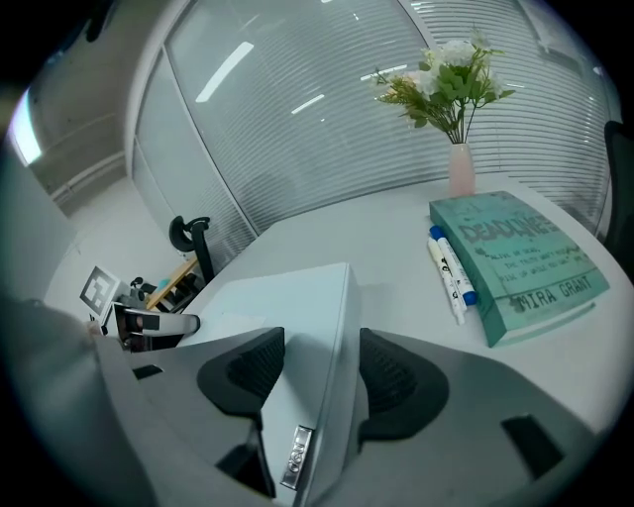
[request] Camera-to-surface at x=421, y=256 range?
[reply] 205 mm
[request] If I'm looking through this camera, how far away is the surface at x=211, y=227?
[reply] 1142 mm
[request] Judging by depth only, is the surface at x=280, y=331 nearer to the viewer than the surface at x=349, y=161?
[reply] yes
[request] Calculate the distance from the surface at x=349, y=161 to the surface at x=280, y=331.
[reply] 619 mm
